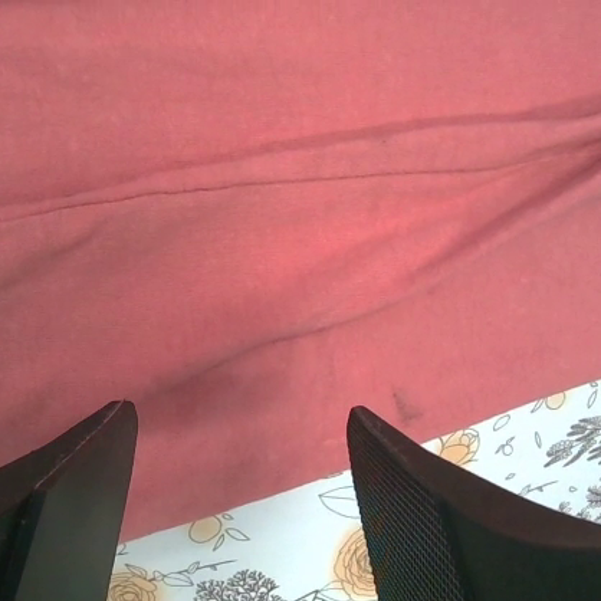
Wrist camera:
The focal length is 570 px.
does the gripper's pointing line pass within 7.6 mm of the rose-red cloth located at (248, 219)
no

Is the gripper going to be short of the rose-red cloth located at (248, 219) even after moving 40 mm in the direction it points?
yes

